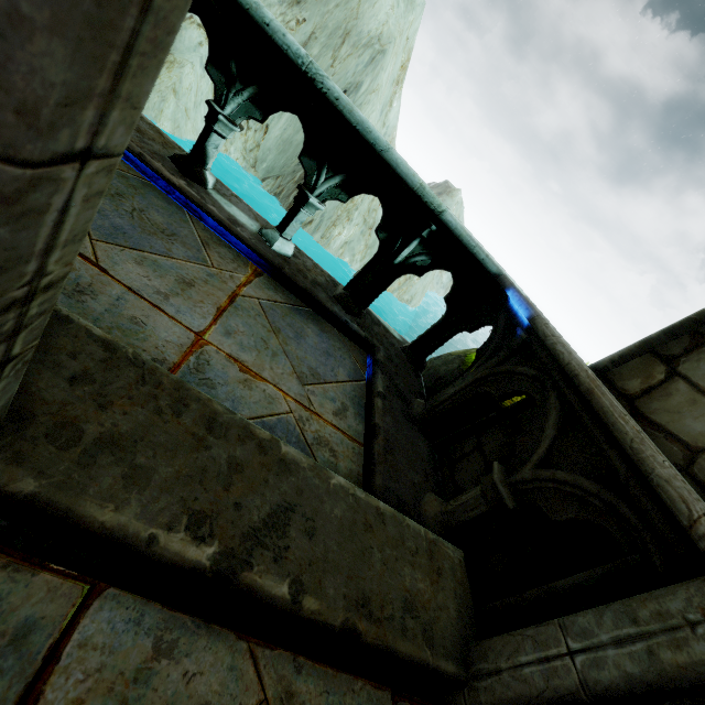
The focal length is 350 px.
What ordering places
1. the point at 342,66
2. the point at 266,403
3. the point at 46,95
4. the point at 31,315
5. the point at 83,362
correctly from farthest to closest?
the point at 342,66 → the point at 266,403 → the point at 83,362 → the point at 31,315 → the point at 46,95

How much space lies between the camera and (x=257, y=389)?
2131 millimetres

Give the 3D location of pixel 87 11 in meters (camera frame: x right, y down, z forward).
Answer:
(-0.25, -0.32, 0.33)

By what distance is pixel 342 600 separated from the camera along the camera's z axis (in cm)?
132

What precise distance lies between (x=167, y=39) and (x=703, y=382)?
2.47 metres

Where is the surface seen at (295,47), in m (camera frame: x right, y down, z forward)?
(-0.39, -2.08, 2.41)

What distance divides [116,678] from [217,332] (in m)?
1.64

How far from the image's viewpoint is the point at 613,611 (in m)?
1.28

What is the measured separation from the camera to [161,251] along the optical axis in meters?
2.31

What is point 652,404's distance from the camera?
190 centimetres

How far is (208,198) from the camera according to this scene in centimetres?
295

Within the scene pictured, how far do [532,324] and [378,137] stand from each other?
71.0 inches

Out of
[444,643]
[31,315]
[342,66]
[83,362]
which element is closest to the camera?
[31,315]

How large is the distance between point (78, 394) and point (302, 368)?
1.55 m

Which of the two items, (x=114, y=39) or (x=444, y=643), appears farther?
(x=444, y=643)

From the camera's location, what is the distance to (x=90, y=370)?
3.94 ft

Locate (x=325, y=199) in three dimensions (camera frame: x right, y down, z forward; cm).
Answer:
(-24, -133, 308)

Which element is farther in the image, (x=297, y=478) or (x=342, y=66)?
(x=342, y=66)

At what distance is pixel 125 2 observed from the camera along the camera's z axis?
0.36 meters

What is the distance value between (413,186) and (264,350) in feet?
5.80

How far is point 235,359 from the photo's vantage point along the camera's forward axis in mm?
2160

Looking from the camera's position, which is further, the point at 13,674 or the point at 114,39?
the point at 13,674

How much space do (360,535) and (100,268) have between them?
190 centimetres
